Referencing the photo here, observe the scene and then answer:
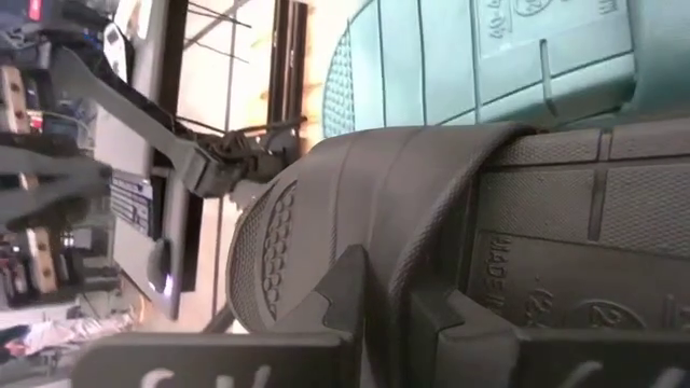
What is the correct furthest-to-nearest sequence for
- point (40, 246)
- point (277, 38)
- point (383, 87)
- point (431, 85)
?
point (277, 38) > point (40, 246) > point (383, 87) > point (431, 85)

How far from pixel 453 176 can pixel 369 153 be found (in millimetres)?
36

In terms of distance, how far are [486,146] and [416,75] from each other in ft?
0.300

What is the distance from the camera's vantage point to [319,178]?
0.430 ft

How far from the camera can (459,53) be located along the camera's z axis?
0.154m

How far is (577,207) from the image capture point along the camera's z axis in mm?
81

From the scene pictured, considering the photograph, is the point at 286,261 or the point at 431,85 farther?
the point at 431,85

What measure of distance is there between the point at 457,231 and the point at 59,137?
1.029 ft

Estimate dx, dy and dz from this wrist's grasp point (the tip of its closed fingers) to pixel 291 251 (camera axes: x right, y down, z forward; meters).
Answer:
(-0.030, 0.003, 0.024)

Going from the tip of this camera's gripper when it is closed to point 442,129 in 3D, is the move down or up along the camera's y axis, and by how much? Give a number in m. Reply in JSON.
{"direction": "up", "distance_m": 0.039}

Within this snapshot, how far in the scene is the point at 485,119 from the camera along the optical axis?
14.4cm

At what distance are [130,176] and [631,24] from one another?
1.131m

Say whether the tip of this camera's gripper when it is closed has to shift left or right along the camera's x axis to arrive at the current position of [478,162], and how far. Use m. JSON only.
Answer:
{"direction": "right", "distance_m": 0.023}

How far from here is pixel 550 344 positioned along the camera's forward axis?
3.6 cm

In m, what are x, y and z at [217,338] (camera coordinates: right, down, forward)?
(-0.013, 0.014, 0.035)

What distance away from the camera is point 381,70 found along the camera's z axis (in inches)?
7.37

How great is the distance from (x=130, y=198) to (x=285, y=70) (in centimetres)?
69.5

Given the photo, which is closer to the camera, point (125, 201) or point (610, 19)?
point (610, 19)

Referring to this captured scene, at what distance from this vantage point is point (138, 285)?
39.24 inches

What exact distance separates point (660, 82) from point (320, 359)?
0.450ft

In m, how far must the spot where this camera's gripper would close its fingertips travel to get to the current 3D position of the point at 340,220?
0.017

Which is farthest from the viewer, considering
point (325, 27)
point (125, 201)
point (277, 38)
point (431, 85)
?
point (125, 201)

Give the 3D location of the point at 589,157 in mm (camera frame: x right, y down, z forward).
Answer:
(58, -9, 81)

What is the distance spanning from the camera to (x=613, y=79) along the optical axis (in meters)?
0.116

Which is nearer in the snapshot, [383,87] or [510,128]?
[510,128]

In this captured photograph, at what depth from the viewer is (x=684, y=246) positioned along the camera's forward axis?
68 millimetres

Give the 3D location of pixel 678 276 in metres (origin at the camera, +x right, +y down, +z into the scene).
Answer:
(0.066, 0.016, 0.068)
